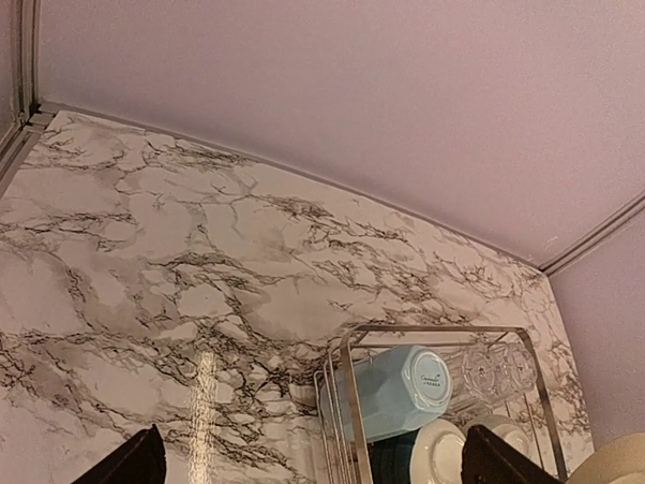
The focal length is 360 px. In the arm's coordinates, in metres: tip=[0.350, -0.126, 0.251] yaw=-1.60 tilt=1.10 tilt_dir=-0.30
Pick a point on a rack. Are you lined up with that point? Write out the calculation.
Rack: pixel (350, 482)
Where the gripper would land, going straight down: (187, 466)
Error right in the image ≈ 0.169 m
Error up in the image ≈ -0.010 m
Image right, in the arm's axes = (cos(yaw), sin(yaw)) = (cos(-1.60), sin(-1.60)) = (-0.029, -1.000)
Image up, in the arm's axes = (-sin(yaw), cos(yaw)) = (1.000, -0.029)
Move = error right * image right + error up * image up = 0.169 * (-0.029, -1.000) + (-0.010) * (1.000, -0.029) = (-0.015, -0.169) m
Goal = tip + move = (0.350, -0.126) + (-0.015, -0.169) = (0.335, -0.295) m
Length of the move = sqrt((-0.015)^2 + (-0.169)^2) = 0.170 m
Lined up (within 0.02 m)? 0.170 >= 0.02, so no
